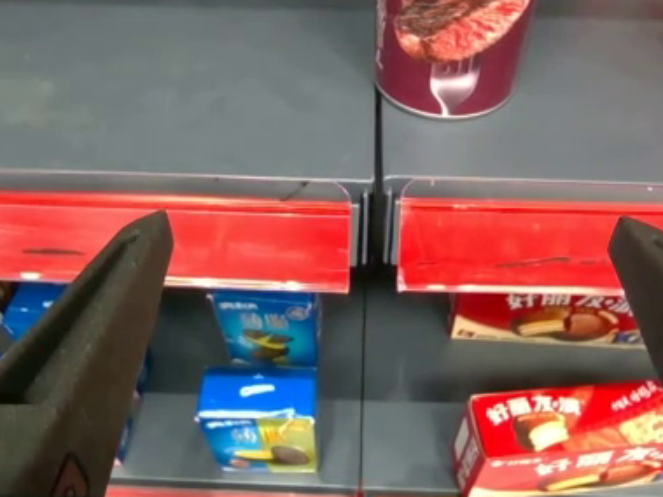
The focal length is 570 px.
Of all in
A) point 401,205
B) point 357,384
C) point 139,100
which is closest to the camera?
point 401,205

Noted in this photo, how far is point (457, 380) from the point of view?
0.585 m

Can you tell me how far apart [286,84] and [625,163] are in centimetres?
15.7

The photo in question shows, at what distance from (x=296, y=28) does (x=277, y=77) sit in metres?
0.043

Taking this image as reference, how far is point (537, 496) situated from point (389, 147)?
407 millimetres

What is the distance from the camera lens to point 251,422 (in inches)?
18.14

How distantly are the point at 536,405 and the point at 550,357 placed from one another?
161 millimetres

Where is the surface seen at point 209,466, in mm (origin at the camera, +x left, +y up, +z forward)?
(113, -202, 532)

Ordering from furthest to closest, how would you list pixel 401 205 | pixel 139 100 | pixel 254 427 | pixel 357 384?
pixel 357 384, pixel 254 427, pixel 139 100, pixel 401 205

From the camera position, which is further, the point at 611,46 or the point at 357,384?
the point at 357,384

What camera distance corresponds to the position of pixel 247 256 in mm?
249

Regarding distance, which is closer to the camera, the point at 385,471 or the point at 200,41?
the point at 200,41

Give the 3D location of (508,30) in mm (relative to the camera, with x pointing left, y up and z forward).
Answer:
(-69, 86, 221)

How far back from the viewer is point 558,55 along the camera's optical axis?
28.1 centimetres

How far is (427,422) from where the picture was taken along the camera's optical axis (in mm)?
558

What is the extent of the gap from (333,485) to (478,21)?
1.436ft

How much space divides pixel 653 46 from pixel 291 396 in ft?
1.134

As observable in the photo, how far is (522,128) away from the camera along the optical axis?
9.82 inches

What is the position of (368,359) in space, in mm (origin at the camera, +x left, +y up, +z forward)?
(-39, -117, 601)

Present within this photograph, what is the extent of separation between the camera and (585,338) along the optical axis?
0.596m

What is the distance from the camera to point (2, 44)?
30.6 centimetres

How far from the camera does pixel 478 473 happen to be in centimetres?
45.3
